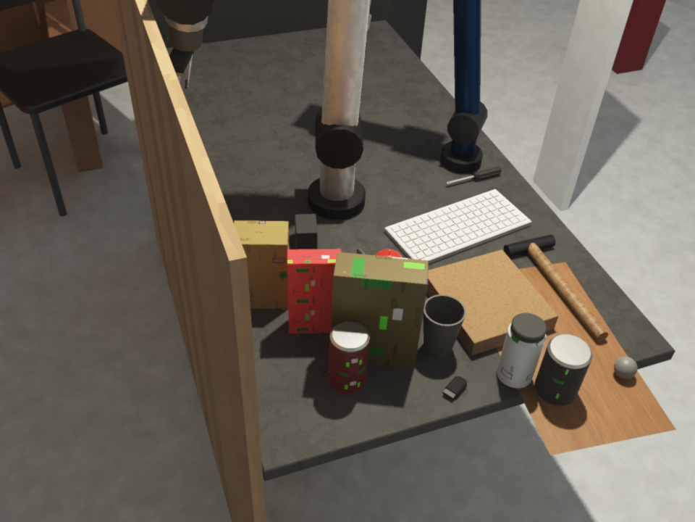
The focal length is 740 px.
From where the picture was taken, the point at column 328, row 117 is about 1.48m away.
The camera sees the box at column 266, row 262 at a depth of 1.33m.
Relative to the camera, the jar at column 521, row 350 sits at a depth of 1.23m.
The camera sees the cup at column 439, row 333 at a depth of 1.29m.
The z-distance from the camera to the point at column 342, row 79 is 1.41m.
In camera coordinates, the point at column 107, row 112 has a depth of 3.22m.
